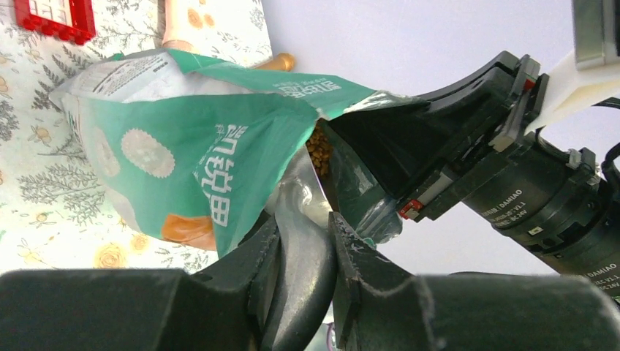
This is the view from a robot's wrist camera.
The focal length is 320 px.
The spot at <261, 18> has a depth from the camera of 76.6 cm.
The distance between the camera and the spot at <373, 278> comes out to 7.3 cm.
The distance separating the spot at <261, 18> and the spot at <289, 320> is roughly 80.9 cm.
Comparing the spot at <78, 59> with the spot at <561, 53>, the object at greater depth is the spot at <561, 53>.
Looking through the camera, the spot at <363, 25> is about 70.9 cm away.
